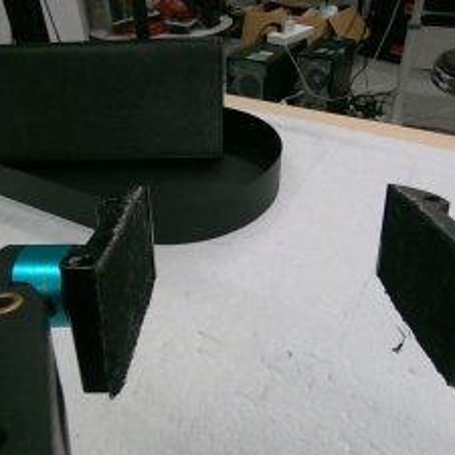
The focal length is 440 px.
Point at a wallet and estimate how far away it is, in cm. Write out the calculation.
Location: (98, 100)
Endpoints: (104, 42), (108, 160)
Size in the image = sqrt((108 - 104)^2 + (160 - 42)^2) = 118 px
Real size: about 9.1 cm
Depth = focal length * real size / size in the image = 440 * 9.1 / 118 = 33.9 cm
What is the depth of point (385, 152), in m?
0.366
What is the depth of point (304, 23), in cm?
197.1
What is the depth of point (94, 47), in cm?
34.2
